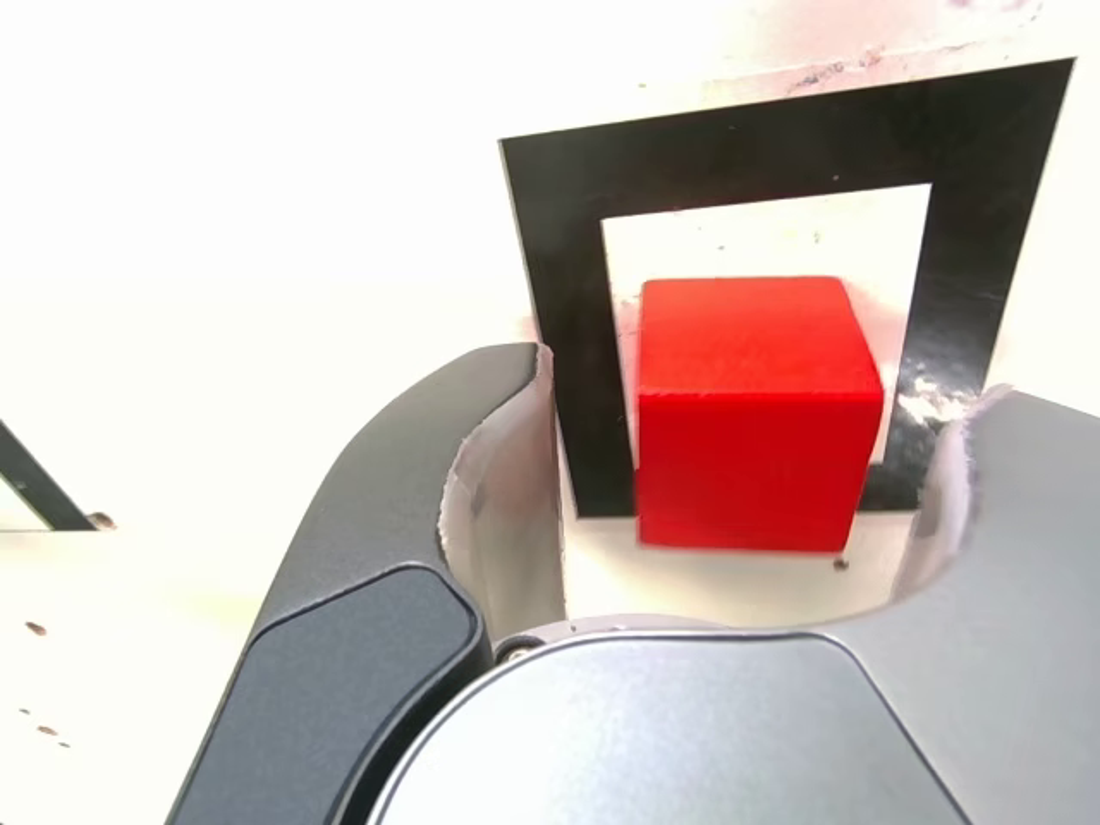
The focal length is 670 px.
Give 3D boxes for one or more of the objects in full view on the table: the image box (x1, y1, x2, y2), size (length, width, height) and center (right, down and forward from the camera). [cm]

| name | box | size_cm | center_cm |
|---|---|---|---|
| red cube | [636, 277, 883, 553] | [3.9, 3.5, 4.3] | [3.8, -0.2, 13.4] |

